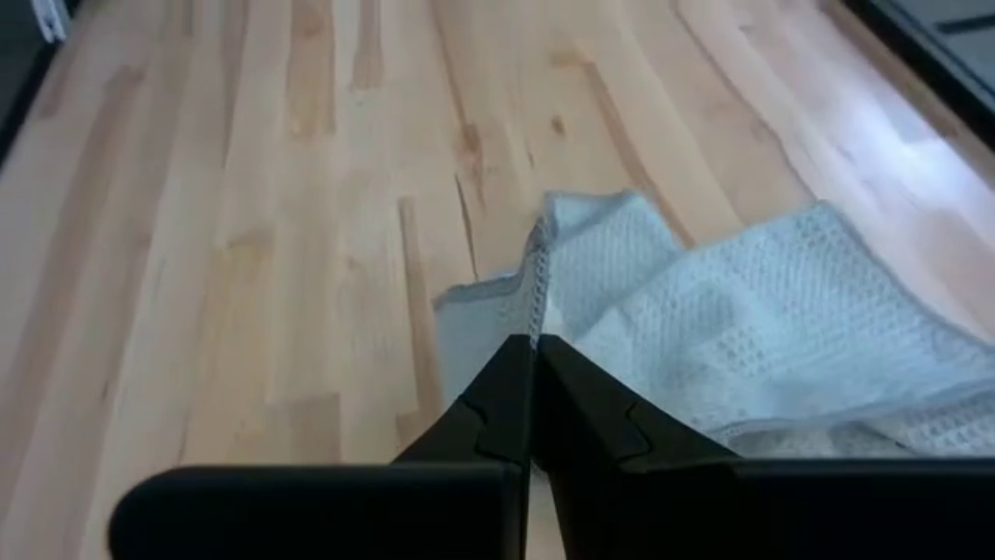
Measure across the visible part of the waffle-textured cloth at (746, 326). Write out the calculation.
True size ≈ 29.4 cm
Endpoints: (435, 309), (982, 340)
Size in the image = sqrt((982 - 435)^2 + (340 - 309)^2) = 548 px
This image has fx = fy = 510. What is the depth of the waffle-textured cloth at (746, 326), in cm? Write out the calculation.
Distance from the camera = focal length * true size / size in the image = 510 * 29.4 / 548 = 27.4 cm
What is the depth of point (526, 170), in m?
0.363
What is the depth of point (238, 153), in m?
0.396
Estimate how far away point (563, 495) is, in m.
0.086
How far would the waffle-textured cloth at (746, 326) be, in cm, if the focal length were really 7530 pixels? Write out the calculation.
Distance from the camera = focal length * true size / size in the image = 7530 * 29.4 / 548 = 404.0 cm
